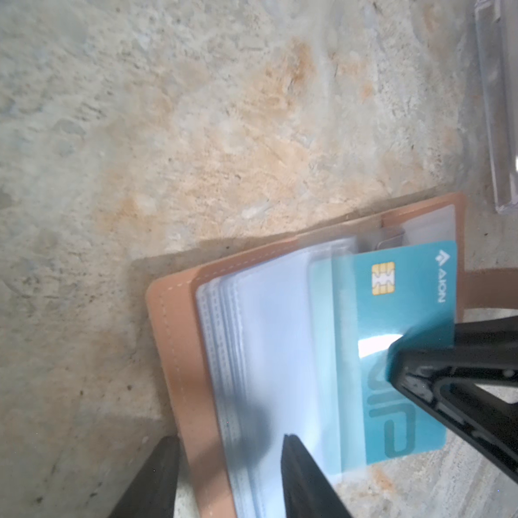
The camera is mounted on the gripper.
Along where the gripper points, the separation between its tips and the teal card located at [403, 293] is 3.2 centimeters.
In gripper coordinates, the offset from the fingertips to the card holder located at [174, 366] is 1.7 centimeters left, 2.5 centimeters up and 0.7 centimeters forward.
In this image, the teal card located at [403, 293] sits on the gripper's right.
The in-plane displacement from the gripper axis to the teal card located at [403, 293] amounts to 6.3 centimeters right and 3.4 centimeters up.
